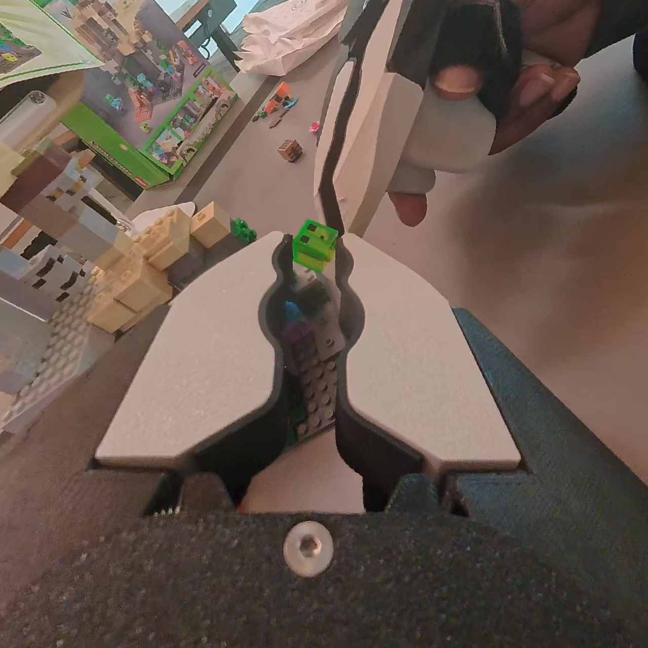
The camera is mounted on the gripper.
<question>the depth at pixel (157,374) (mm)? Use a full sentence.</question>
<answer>From where the picture was taken, pixel (157,374) is about 78 mm away.</answer>
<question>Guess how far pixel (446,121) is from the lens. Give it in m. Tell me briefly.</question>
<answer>Along the camera's viewing axis, pixel (446,121) is 0.143 m out.</answer>
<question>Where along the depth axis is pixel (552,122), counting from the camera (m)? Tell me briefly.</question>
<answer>Pixel (552,122) appears at a camera distance of 0.221 m.</answer>
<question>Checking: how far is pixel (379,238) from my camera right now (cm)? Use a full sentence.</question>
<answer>Relative to the camera, pixel (379,238) sits at a depth of 25.3 cm.</answer>
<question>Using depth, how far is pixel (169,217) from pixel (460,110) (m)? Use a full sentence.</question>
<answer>The actual distance between pixel (169,217) and pixel (460,110) is close to 0.146 m.</answer>
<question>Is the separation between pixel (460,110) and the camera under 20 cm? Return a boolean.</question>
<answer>True</answer>
